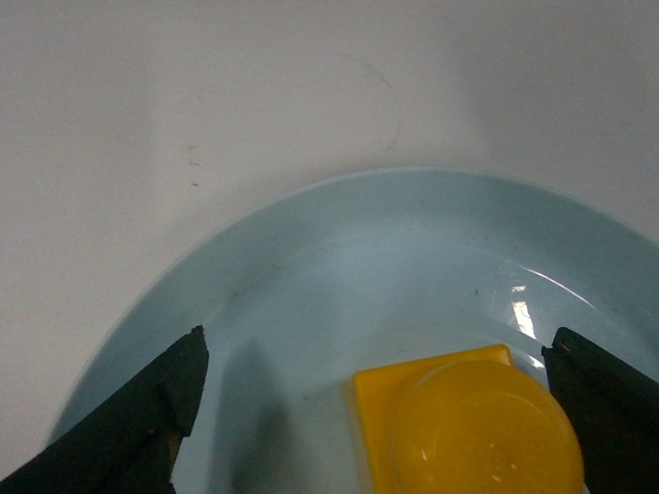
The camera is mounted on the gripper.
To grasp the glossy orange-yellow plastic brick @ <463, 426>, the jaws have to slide right.
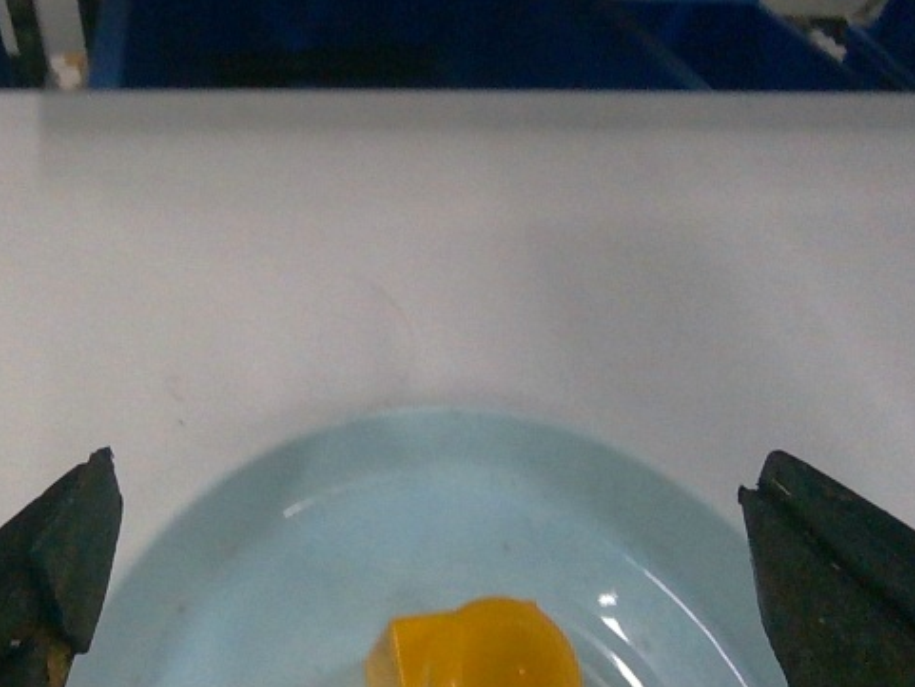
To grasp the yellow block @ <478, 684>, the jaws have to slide right.
